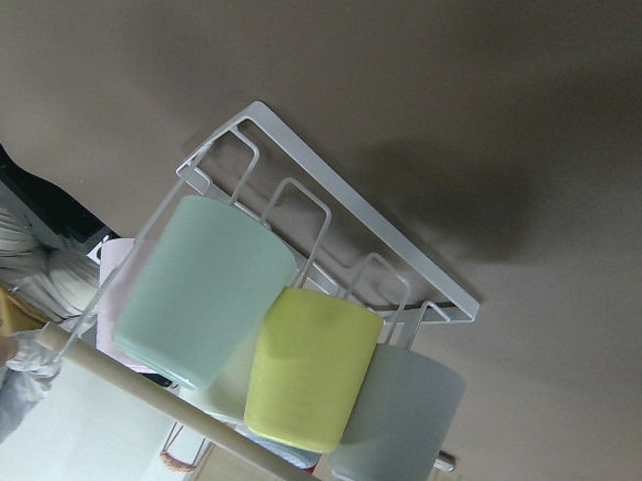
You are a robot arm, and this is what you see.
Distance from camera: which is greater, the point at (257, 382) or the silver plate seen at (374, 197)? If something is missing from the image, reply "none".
none
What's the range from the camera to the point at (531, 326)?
The point at (531, 326) sits about 383 mm away.
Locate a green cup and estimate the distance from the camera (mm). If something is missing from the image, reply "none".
(203, 292), 243 mm
